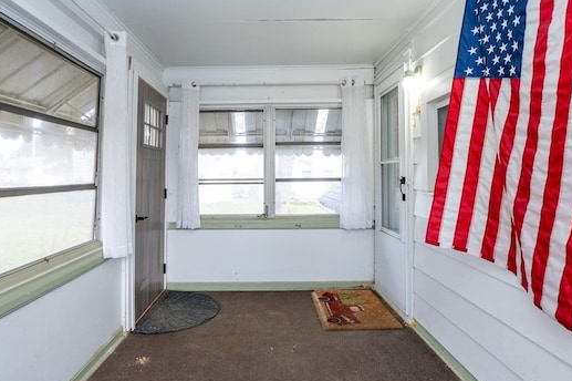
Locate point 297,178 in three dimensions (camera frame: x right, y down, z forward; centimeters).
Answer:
(16, -13, 366)

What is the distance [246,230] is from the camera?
11.7 ft

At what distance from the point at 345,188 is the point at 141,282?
232 cm

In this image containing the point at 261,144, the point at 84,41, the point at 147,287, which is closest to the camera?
the point at 84,41

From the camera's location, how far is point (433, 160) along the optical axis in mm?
2293

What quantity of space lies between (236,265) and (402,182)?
2.14m

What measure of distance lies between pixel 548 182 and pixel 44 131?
268 cm

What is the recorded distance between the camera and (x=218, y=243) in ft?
11.7

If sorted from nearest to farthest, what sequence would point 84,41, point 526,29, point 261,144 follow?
point 526,29 → point 84,41 → point 261,144

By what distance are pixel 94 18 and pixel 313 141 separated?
7.46 feet

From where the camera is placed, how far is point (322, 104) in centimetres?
357

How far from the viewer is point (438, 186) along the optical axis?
172 centimetres

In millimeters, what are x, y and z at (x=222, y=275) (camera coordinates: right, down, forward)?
(-742, 1028, 3546)

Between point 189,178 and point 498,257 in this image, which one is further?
point 189,178

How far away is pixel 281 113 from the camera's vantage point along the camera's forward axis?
3.70 metres

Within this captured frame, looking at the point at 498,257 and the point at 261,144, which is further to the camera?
the point at 261,144

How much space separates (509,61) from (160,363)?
9.36ft

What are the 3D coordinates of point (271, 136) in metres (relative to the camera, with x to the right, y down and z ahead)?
(-0.16, -0.64, 3.64)

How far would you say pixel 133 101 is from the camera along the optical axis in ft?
8.98

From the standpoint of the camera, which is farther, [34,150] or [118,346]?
[118,346]

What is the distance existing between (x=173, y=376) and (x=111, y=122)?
1859 millimetres

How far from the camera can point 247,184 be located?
3.67 meters

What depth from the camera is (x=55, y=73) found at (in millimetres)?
2046
